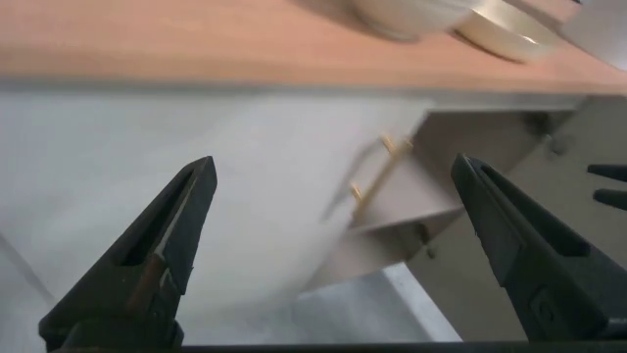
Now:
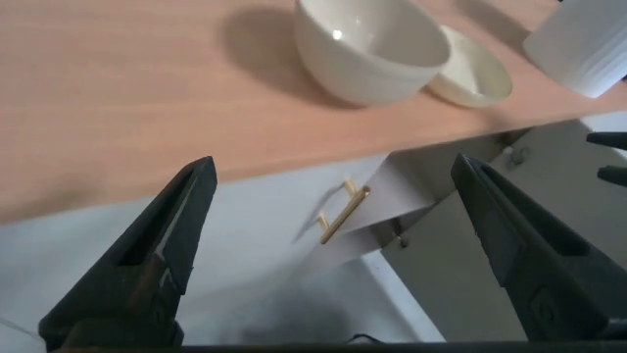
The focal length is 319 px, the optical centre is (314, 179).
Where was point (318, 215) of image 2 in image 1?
[350, 185]
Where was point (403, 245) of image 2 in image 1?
[430, 255]
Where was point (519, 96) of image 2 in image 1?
[561, 63]
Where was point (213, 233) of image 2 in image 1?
[241, 179]
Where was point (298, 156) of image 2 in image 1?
[343, 58]
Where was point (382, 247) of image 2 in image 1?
[407, 259]
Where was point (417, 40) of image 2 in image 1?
out of view
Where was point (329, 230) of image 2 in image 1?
[362, 202]
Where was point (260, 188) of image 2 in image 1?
[296, 116]
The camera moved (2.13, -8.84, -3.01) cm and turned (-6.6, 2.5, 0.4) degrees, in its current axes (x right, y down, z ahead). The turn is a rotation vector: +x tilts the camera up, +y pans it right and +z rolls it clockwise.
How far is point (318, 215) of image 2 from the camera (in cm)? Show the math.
Match in image 1: (350, 185)
Lens distortion: small
With the camera's turn undone = (350, 185) rotated by (6.6, -2.5, -0.4) degrees = (336, 148)
Shift in y = 148 - 215 = -67 px
Pixels from centre = 148 - 179 = -31 px
Depth = (focal length · move down - pixels from centre · move ahead) / shift = (319 · (-8.84) - (-31) · (-3.01)) / (-67) = (-2819.96 - 93.31) / (-67) = -2913.27 / (-67) = 43.5 cm
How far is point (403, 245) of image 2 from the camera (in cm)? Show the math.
Match in image 1: (430, 255)
Lens distortion: small
With the camera's turn undone = (430, 255) rotated by (6.6, -2.5, -0.4) degrees = (413, 215)
Shift in y = 215 - 245 = -30 px
Pixels from centre = 215 - 179 = 36 px
Depth = (focal length · move down - pixels from centre · move ahead) / shift = (319 · (-8.84) - 36 · (-3.01)) / (-30) = (-2819.96 - (-108.36)) / (-30) = -2711.6 / (-30) = 90.4 cm
